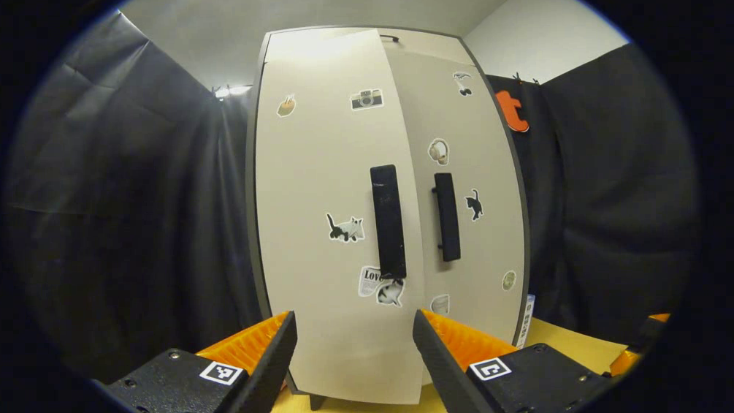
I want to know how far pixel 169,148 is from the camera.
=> I'd say 42.4 centimeters.
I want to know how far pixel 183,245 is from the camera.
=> I'd say 44.7 centimeters.
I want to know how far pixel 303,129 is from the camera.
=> I'd say 19.9 centimeters.
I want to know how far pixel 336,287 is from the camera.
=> I'd say 18.1 centimeters.
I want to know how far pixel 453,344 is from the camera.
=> I'd say 9.3 centimeters.
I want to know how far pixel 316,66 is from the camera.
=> I'd say 20.3 centimeters.
